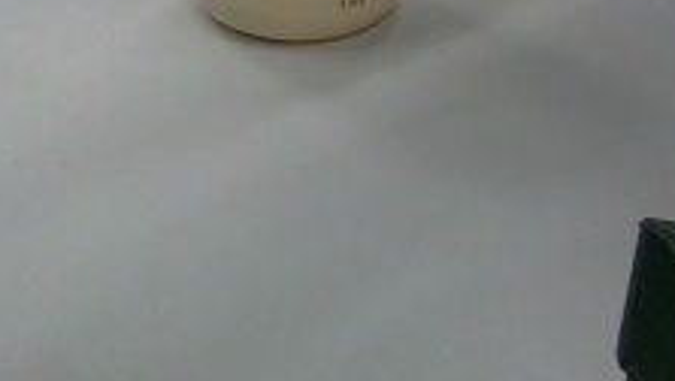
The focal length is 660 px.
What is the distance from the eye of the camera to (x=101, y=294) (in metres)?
0.192

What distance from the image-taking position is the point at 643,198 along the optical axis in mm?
243

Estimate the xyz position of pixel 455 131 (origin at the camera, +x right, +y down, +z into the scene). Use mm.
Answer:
(45, -23, 264)

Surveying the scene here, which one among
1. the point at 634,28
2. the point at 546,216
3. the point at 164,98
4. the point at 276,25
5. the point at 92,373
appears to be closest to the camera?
the point at 92,373

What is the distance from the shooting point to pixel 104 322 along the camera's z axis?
185 millimetres

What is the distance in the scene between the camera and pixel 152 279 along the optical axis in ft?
0.648

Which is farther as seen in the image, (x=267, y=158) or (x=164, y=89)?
(x=164, y=89)

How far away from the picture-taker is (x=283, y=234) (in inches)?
8.52

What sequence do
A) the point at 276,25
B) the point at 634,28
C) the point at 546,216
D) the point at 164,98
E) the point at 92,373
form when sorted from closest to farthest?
the point at 92,373 < the point at 546,216 < the point at 164,98 < the point at 276,25 < the point at 634,28

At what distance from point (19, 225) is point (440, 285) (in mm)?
139

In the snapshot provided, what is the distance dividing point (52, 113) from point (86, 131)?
2.1 cm

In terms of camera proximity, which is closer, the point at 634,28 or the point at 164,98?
the point at 164,98

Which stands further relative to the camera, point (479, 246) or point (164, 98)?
point (164, 98)

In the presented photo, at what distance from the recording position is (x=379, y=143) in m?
0.256

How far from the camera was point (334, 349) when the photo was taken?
18.5cm

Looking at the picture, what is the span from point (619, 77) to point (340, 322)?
18.2 centimetres

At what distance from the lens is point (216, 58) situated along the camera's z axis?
29.3 cm

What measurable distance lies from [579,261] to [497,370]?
5.3 cm

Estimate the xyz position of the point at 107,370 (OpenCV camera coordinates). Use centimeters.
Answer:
(-6.3, 5.0, 17.3)

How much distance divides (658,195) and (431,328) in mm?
105

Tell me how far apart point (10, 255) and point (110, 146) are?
6.0cm

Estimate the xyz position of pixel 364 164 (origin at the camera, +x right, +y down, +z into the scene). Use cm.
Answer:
(0.9, -0.9, 24.5)

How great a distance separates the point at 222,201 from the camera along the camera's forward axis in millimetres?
226
